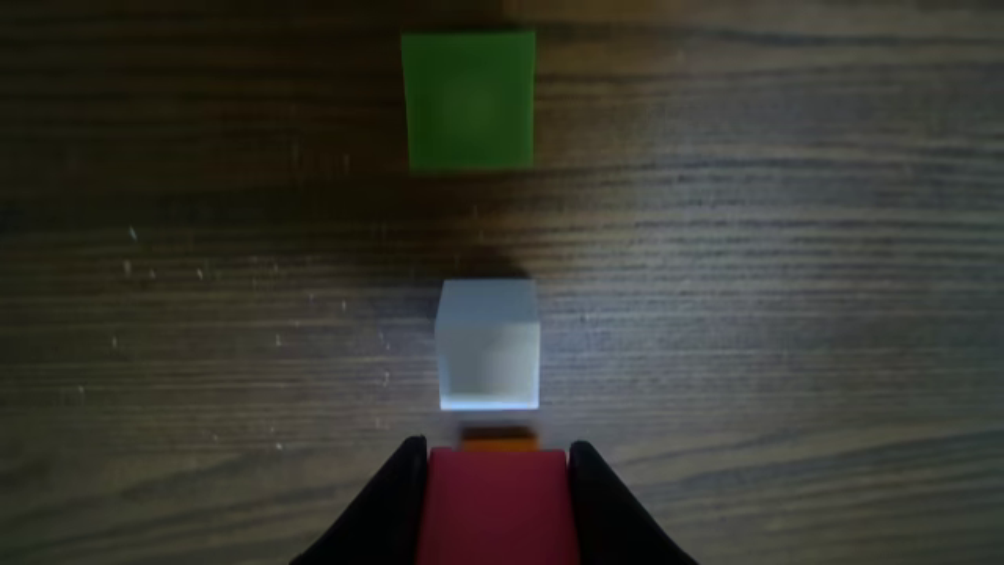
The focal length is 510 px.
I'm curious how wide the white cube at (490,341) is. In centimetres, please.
2.5
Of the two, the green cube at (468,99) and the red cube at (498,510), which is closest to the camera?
red cube
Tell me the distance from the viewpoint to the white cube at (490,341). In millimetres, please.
125
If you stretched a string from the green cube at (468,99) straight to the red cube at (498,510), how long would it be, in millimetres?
76
